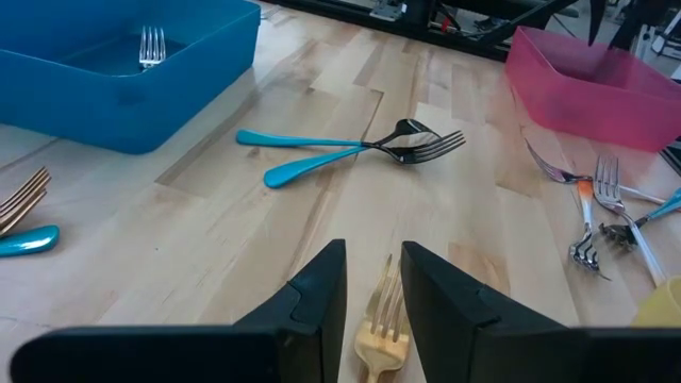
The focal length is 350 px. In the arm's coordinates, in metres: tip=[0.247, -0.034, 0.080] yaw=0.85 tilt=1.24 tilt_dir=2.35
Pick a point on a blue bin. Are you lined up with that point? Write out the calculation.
Blue bin: pixel (79, 96)
Spot straight below the gripper: (327, 379)
Gap right in the picture ≈ -0.186 m
Gap up in the picture ≈ 0.149 m
Picture right, in the arm's axes = (cos(yaw), sin(yaw)) = (cos(0.85), sin(0.85)) = (0.660, 0.751)
Picture up, in the arm's axes = (-sin(yaw), cos(yaw)) = (-0.751, 0.660)
Move = gap right × picture right + gap up × picture up = -0.186 × (0.660, 0.751) + 0.149 × (-0.751, 0.660) = (-0.235, -0.041) m
New position = tip + move = (0.247, -0.034) + (-0.235, -0.041) = (0.012, -0.075) m
Distance to move = √((-0.235)² + (-0.041)²) = 0.239 m
Lined up (within 0.02 m)? 0.239 ≥ 0.02, so no
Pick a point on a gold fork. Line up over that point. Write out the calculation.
Gold fork: pixel (381, 338)
Spot straight below the gripper: (327, 379)
Gap right in the picture ≈ 0.028 m
Gap up in the picture ≈ 0.020 m
Picture right, in the arm's axes = (cos(yaw), sin(yaw)) = (cos(0.85), sin(0.85)) = (0.660, 0.751)
Picture up, in the arm's axes = (-sin(yaw), cos(yaw)) = (-0.751, 0.660)
Move = gap right × picture right + gap up × picture up = 0.028 × (0.660, 0.751) + 0.020 × (-0.751, 0.660) = (0.003, 0.034) m
New position = tip + move = (0.247, -0.034) + (0.003, 0.034) = (0.250, 0.000) m
Distance to move = √(0.003² + 0.034²) = 0.034 m
Already lined up (within 0.02 m)? 0.034 ≥ 0.02, so no
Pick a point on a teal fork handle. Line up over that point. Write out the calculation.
Teal fork handle: pixel (287, 171)
Spot straight below the gripper: (327, 379)
Gap right in the picture ≈ -0.040 m
Gap up in the picture ≈ 0.151 m
Picture right, in the arm's axes = (cos(yaw), sin(yaw)) = (cos(0.85), sin(0.85)) = (0.660, 0.751)
Picture up, in the arm's axes = (-sin(yaw), cos(yaw)) = (-0.751, 0.660)
Move = gap right × picture right + gap up × picture up = -0.040 × (0.660, 0.751) + 0.151 × (-0.751, 0.660) = (-0.140, 0.070) m
New position = tip + move = (0.247, -0.034) + (-0.140, 0.070) = (0.107, 0.036) m
Distance to move = √((-0.140)² + 0.070²) = 0.157 m
Already lined up (within 0.02 m)? 0.157 ≥ 0.02, so no
